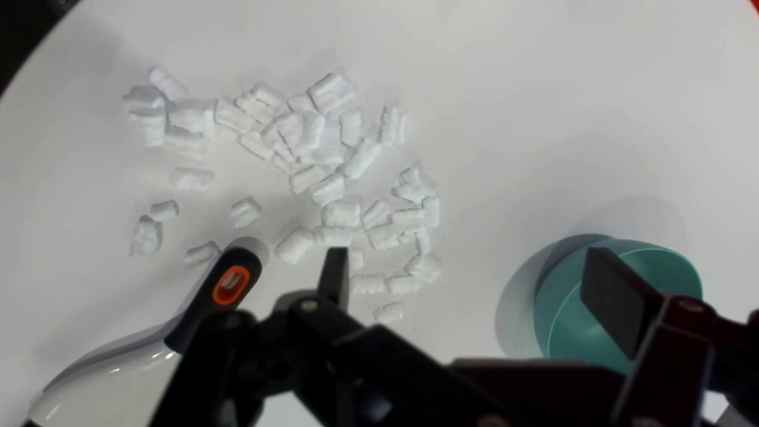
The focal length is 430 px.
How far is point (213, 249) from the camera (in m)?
0.371
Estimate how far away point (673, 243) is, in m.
0.500
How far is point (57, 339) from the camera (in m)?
0.375
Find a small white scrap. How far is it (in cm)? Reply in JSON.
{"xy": [291, 249], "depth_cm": 39.0}
